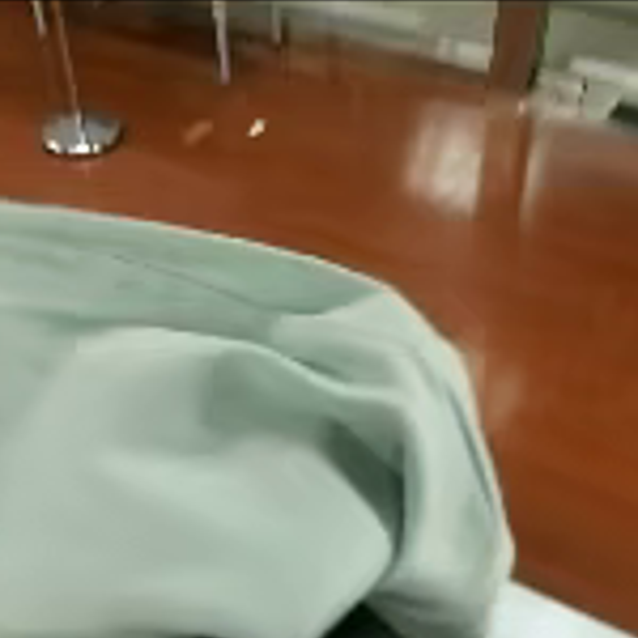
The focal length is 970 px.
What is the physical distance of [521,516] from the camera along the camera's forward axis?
2.932 feet

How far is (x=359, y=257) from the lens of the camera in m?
1.24

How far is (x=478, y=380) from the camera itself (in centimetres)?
104.5

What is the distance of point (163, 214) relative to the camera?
132.4 centimetres
